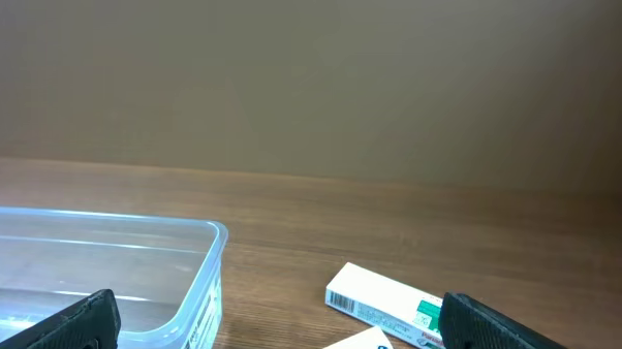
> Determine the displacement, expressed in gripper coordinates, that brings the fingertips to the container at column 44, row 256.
0.244 m to the left, 0.131 m down and 0.197 m forward.
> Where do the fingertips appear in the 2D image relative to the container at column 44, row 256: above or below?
Below.
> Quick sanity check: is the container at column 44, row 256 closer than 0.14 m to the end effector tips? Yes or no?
No.
